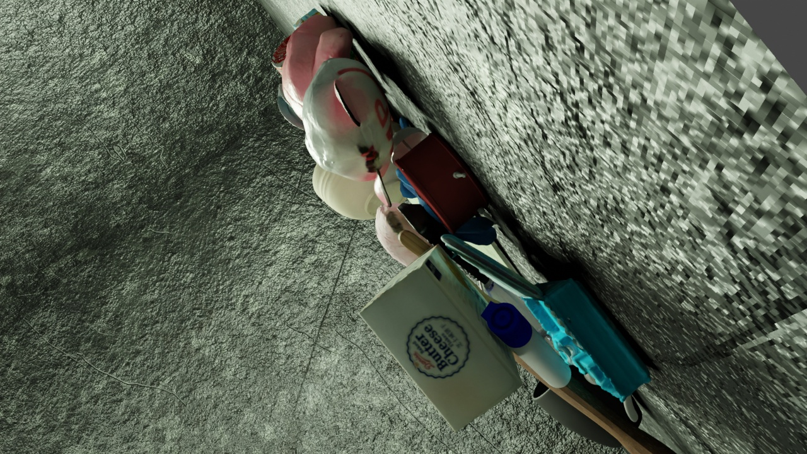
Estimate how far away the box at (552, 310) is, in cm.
52.7
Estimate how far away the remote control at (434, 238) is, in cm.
62.9
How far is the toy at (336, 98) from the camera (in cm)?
57.4
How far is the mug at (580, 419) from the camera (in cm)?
63.9
